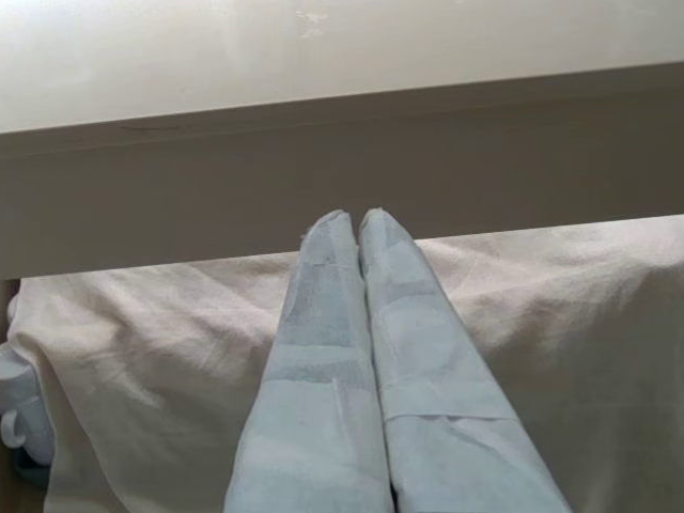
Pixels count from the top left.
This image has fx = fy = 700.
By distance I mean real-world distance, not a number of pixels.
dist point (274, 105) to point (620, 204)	21 centimetres
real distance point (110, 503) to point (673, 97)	63 centimetres
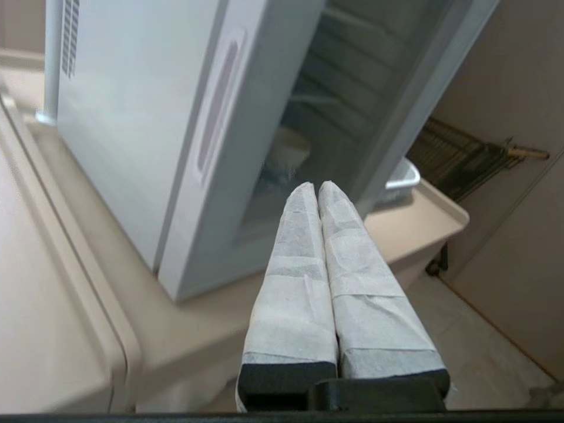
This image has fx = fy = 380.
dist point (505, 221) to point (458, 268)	41 centimetres
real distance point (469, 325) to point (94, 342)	226 centimetres
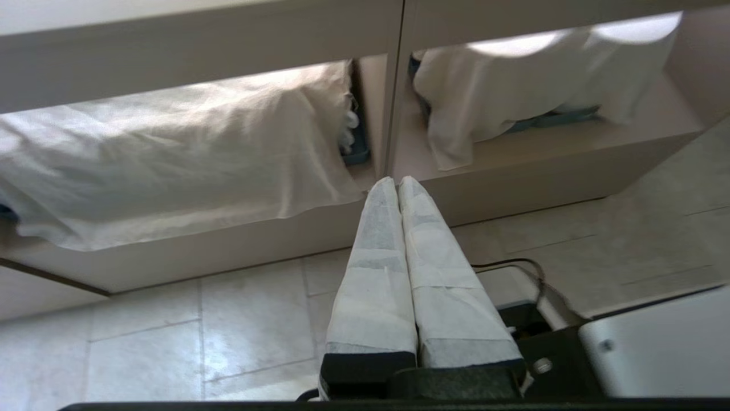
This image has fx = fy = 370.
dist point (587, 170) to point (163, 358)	133 centimetres
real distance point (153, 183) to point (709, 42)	132 centimetres
